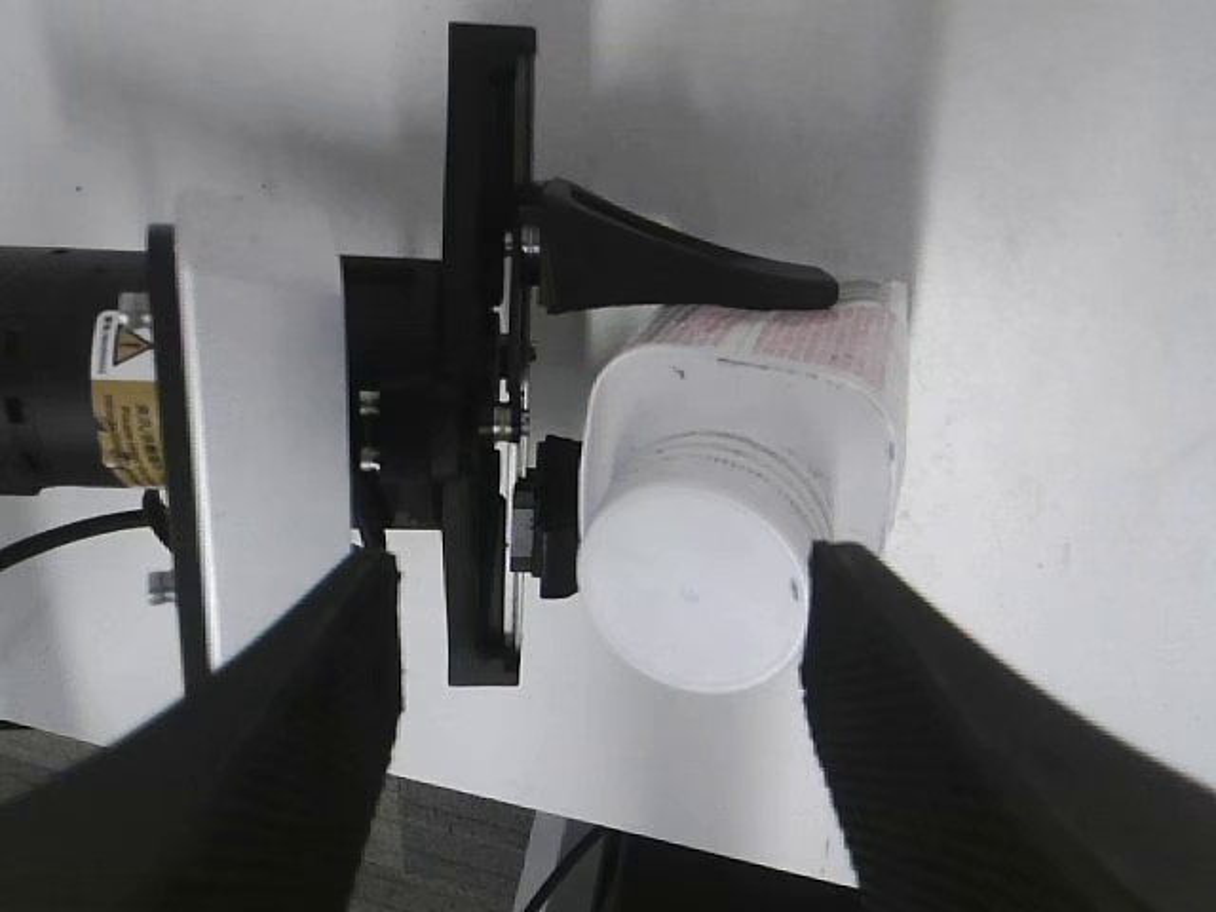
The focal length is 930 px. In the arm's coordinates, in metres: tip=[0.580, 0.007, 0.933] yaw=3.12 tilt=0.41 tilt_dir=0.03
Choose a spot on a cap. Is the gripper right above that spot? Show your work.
Cap: at (688, 580)
Spot straight below the gripper: (673, 511)
Error right in the picture ≈ 0.003 m
Error up in the picture ≈ -0.011 m
Picture right, in the arm's axes = (cos(yaw), sin(yaw)) = (cos(3.12), sin(3.12)) = (-1.000, 0.022)
Picture up, in the arm's axes = (-sin(yaw), cos(yaw)) = (-0.022, -1.000)
Move = error right · picture right + error up · picture up = 0.003 · (-1.000, 0.022) + (-0.011) · (-0.022, -1.000) = (-0.003, 0.011) m
New position = tip + move = (0.580, 0.007) + (-0.003, 0.011) = (0.577, 0.018) m
Distance to move = √((-0.003)² + 0.011²) = 0.011 m
Lined up (within 0.02 m)? 0.011 < 0.02, so yes
